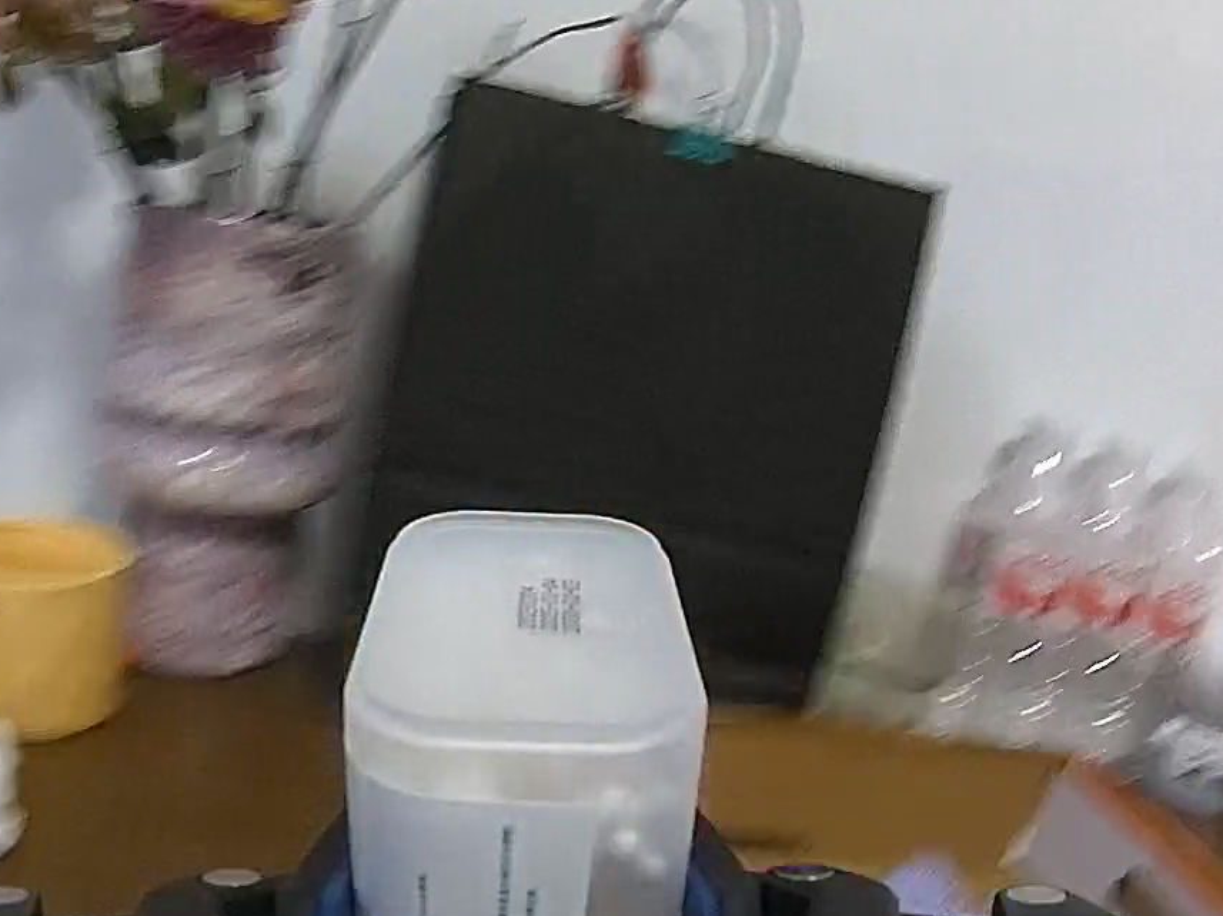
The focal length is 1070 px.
[request] Suppose the yellow mug at column 14, row 637 is pushed on its right side, camera view. Does it slide toward the purple vase at column 221, row 405? Format: JSON
[reply] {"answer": "no"}
[request] If x runs from the photo's left edge rightward, is the yellow mug at column 14, row 637's x minus the purple vase at column 221, row 405's x negative? Format: JSON
[reply] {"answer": "yes"}
